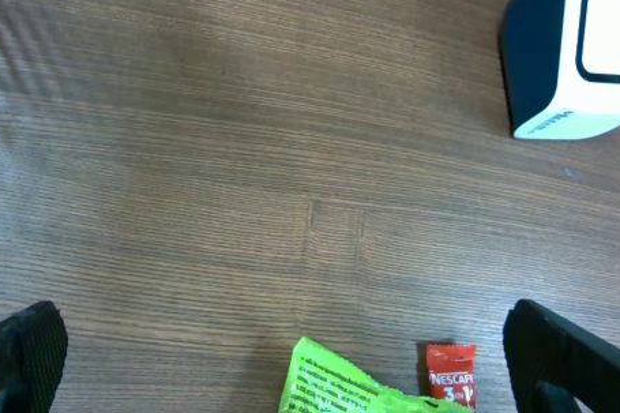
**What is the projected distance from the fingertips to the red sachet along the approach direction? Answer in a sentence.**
The along-axis distance from the fingertips to the red sachet works out to 13.4 cm.

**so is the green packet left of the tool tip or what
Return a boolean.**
False

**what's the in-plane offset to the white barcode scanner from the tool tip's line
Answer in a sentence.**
Aiming the tool tip at the white barcode scanner without moving forward requires 19.6 cm to the right and 3.1 cm up.

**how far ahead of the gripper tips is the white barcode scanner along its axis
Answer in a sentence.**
In the pointing direction, the distance still to close between the jaws and the white barcode scanner is 23.3 cm.

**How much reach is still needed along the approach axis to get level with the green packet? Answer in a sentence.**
The forward distance from the fingertips along the approach axis to the green packet is 9.7 cm.

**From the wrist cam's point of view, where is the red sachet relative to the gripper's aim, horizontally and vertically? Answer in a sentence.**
Getting the TCP in line with the red sachet takes 10.5 cm to the right and 16.7 cm down.

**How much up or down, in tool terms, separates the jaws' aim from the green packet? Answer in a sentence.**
Aligning the fingers with the green packet, as seen in the wrist camera, takes a vertical move of 14.5 cm down.

